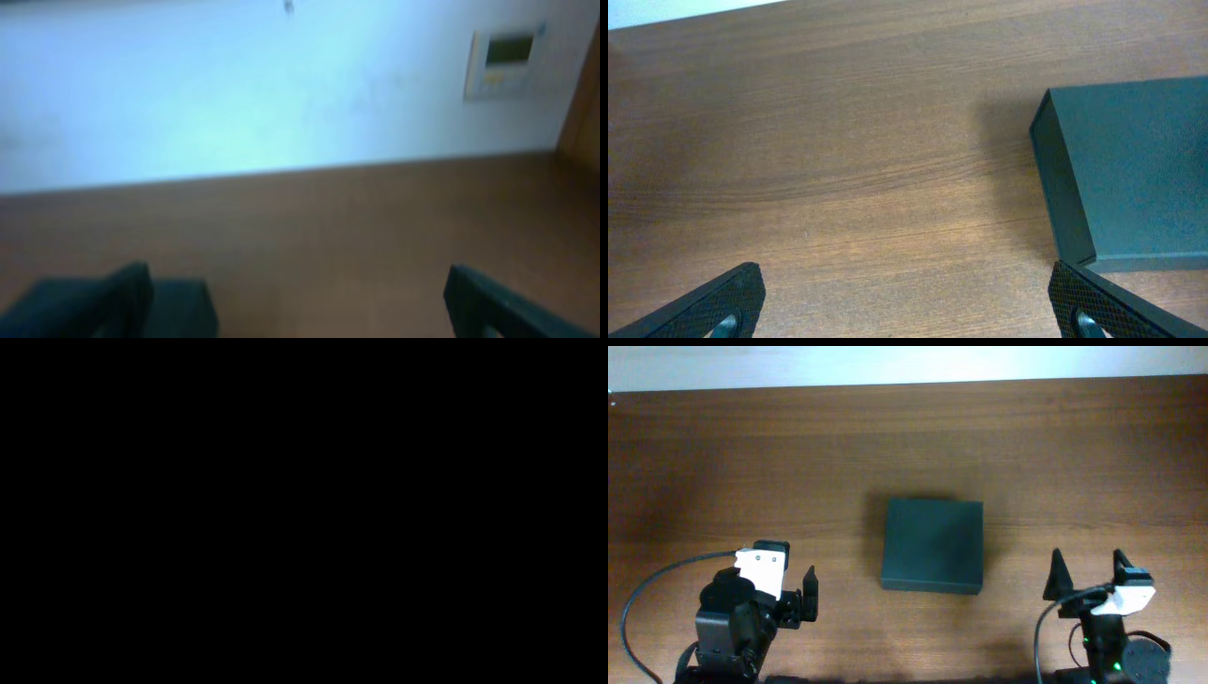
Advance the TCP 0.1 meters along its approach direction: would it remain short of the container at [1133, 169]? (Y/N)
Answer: Y.
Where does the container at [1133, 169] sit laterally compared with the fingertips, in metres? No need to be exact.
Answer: right by 0.21
